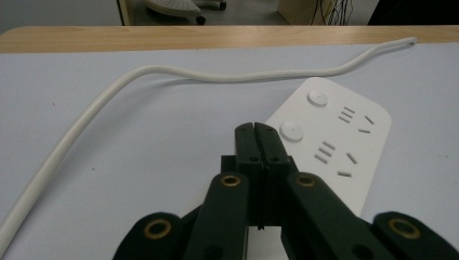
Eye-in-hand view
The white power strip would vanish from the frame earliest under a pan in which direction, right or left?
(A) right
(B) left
(B) left
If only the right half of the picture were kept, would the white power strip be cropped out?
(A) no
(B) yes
(A) no
